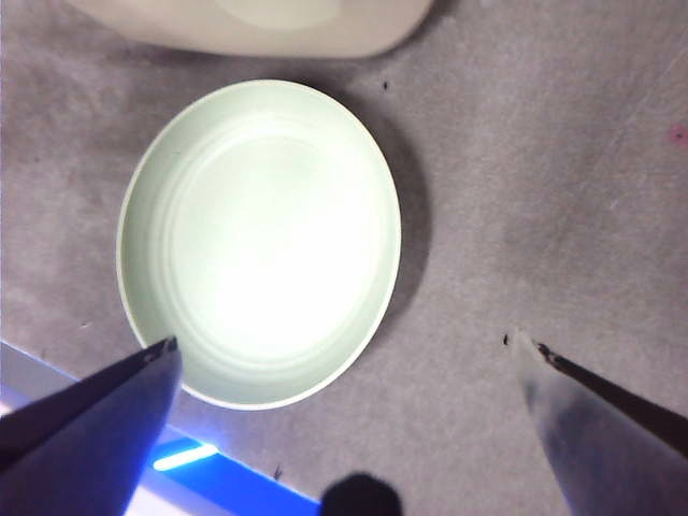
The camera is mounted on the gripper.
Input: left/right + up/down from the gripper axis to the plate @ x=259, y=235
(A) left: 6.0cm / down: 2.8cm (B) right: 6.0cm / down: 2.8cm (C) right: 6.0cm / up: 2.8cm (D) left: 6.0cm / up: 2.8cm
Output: A
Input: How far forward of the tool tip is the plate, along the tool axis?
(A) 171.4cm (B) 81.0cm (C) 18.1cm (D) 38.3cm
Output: C
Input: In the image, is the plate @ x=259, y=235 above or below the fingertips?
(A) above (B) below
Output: A
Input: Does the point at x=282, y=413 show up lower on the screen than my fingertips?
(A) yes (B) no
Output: A
